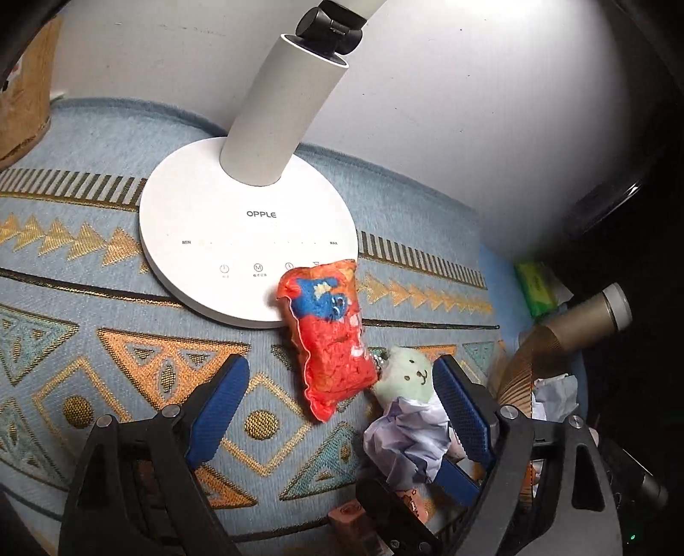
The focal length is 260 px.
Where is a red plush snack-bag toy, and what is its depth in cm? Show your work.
Location: (319, 300)
Opposite edges: (313, 267), (339, 401)
Size in the image = √((339 − 313)² + (401 − 267)²) = 136 px
True size ≈ 7.6 cm
Depth = focal length × true size / size in the image = 260 × 7.6 / 136 = 14.5 cm
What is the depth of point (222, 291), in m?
0.124
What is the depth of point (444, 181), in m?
0.294
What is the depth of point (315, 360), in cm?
13.0
